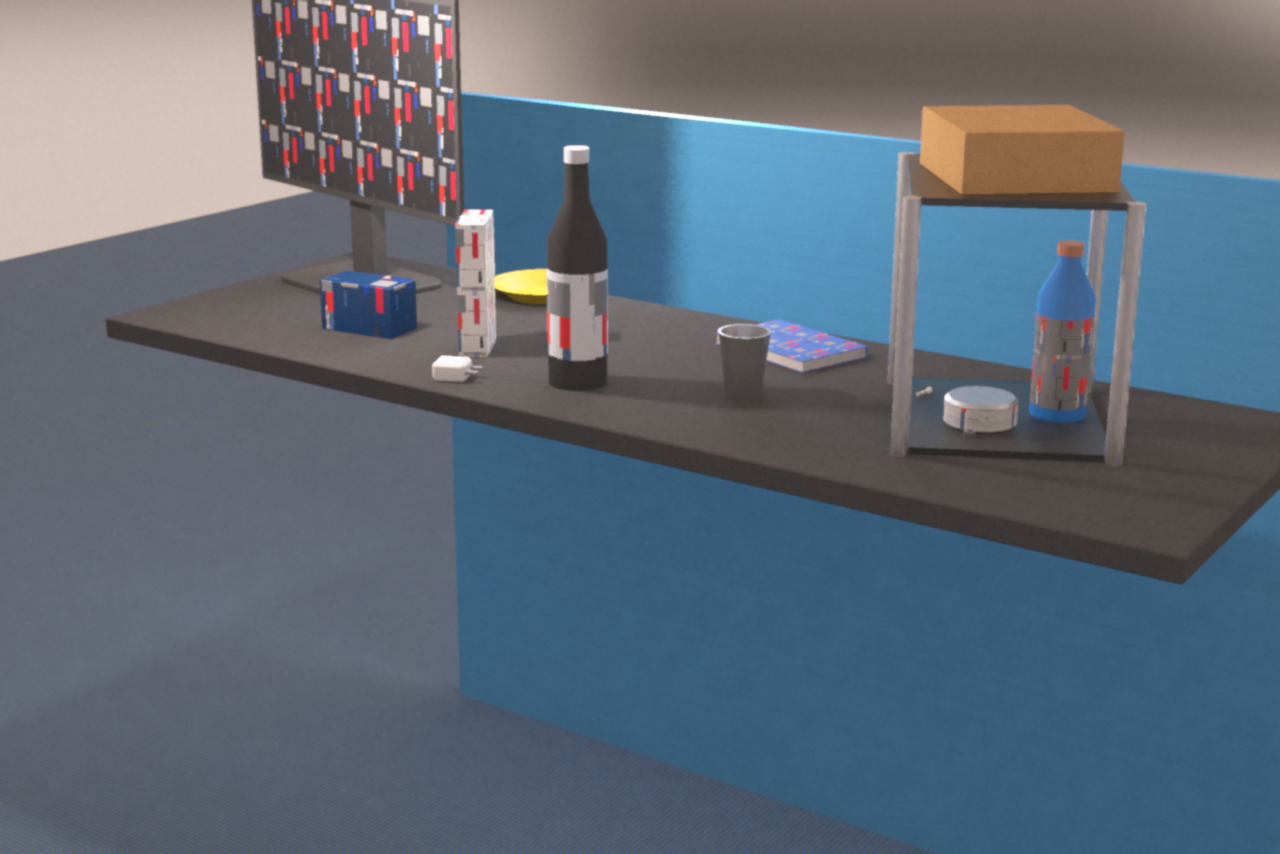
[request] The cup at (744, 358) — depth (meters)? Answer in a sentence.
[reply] It's about 2.26 m away.
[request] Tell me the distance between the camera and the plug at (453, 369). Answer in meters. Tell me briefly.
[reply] 2.33 m from the camera.
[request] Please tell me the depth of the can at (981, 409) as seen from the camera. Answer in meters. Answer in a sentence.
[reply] The camera is 2.11 m from the can at (981, 409).
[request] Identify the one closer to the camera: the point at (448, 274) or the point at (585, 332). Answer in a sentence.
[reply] I'd say the point at (585, 332).
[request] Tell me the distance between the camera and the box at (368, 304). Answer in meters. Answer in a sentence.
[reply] Its depth is about 2.53 m.
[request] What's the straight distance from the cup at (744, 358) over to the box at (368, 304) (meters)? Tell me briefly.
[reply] Roughly 0.58 m.
